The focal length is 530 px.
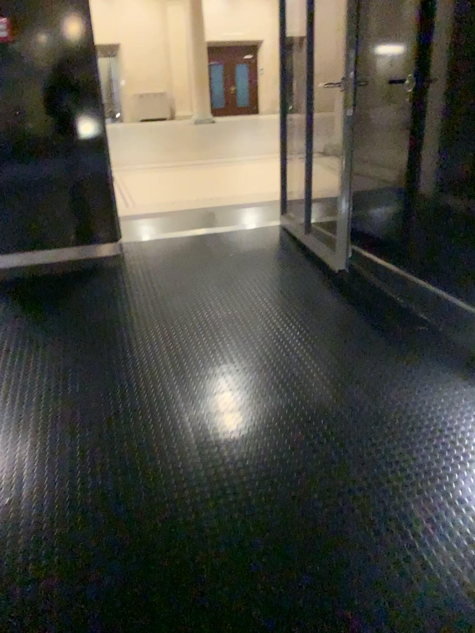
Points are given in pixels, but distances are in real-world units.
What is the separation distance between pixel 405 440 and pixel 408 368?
1.70 feet

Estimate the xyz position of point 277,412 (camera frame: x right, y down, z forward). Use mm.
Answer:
(164, 417, 2119)

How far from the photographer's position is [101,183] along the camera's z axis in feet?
12.0

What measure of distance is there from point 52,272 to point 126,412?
166 cm

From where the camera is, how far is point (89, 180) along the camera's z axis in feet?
11.8

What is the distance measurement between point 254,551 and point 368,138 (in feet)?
7.38

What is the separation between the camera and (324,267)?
351cm

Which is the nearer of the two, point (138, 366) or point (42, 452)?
point (42, 452)

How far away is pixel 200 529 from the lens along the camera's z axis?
1.61 metres

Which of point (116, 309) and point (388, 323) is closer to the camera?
point (388, 323)

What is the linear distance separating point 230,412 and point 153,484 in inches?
18.5

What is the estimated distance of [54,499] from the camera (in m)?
1.72

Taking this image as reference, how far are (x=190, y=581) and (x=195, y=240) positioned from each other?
10.5 ft

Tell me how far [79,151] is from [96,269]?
0.80 m

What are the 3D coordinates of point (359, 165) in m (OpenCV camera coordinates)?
(0.69, -0.82, 2.99)

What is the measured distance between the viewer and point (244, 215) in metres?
4.57

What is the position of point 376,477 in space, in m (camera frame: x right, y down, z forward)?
(0.47, 0.57, 1.77)

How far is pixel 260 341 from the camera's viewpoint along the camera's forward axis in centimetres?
263

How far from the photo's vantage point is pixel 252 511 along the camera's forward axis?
5.44 ft

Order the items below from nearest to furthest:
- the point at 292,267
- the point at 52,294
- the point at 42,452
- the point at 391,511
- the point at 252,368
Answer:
the point at 391,511 < the point at 42,452 < the point at 252,368 < the point at 52,294 < the point at 292,267

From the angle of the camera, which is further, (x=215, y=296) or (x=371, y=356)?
(x=215, y=296)

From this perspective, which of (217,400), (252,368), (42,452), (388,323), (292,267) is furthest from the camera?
(292,267)

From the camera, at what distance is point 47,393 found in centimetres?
226
